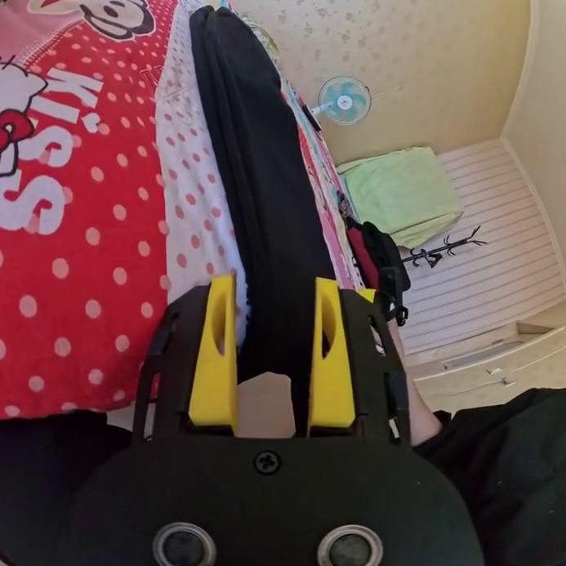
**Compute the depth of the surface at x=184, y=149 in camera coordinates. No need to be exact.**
14cm

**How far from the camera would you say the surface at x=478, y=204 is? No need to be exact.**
197cm

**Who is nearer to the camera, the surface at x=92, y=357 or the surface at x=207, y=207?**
the surface at x=92, y=357

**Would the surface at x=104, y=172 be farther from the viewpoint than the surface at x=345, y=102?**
nope

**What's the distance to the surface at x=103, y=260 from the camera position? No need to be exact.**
8cm

